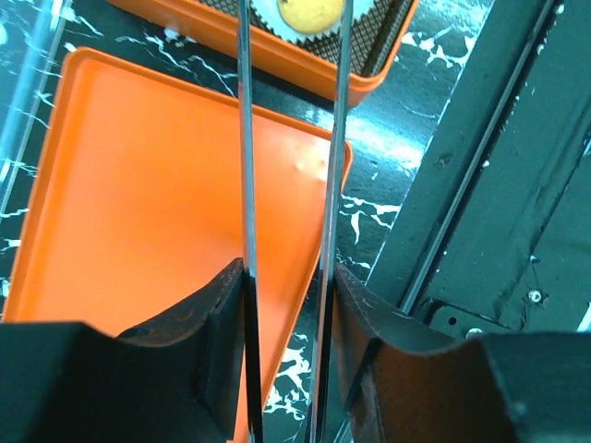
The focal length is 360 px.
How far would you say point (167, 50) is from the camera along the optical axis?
247mm

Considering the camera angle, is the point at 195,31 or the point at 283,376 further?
the point at 283,376

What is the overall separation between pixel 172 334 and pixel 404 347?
4.6 centimetres

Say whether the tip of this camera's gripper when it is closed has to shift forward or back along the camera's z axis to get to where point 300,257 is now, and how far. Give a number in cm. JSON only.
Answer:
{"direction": "forward", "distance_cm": 11.6}

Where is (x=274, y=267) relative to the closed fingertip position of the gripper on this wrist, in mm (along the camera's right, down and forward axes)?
(-14, 12, 117)

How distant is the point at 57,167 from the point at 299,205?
0.176m

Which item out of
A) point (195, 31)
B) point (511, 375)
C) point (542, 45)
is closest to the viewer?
point (511, 375)

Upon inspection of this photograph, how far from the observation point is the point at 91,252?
0.867ft

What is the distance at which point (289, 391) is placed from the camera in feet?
0.924

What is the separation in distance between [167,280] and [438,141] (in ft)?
0.735

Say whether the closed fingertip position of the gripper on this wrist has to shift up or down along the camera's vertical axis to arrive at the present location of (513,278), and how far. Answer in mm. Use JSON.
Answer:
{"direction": "down", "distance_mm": 21}

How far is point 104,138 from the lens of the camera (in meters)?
0.254

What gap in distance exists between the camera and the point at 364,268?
269 mm

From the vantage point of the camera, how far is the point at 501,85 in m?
0.258

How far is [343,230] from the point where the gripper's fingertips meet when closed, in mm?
122

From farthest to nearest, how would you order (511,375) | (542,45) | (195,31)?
1. (542,45)
2. (195,31)
3. (511,375)

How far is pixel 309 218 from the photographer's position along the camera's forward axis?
262mm

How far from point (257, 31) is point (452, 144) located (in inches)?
6.24

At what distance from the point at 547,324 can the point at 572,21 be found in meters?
0.217

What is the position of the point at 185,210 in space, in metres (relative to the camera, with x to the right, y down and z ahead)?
(-0.081, -0.010, 0.261)

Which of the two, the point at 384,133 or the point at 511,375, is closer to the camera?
the point at 511,375

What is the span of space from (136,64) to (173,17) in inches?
1.99

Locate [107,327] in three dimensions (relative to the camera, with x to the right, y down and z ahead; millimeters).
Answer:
(-144, 78, 272)

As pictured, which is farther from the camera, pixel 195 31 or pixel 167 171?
pixel 167 171

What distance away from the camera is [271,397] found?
11.14 inches

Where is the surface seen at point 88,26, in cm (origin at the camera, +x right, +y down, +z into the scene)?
(-14.3, -13.6, 24.4)

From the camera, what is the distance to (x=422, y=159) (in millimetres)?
258
